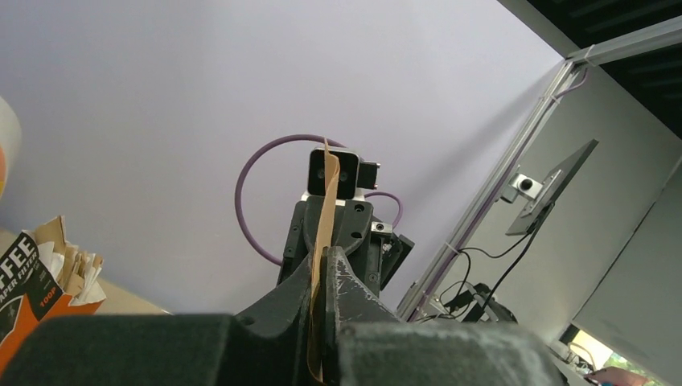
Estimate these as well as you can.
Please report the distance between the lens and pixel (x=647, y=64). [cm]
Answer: 236.7 cm.
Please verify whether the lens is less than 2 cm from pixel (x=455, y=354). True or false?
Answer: False.
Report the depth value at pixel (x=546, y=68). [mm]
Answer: 772 mm.
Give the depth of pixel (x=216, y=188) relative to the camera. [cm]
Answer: 71.8 cm.
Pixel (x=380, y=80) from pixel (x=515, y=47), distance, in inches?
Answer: 12.3 in.
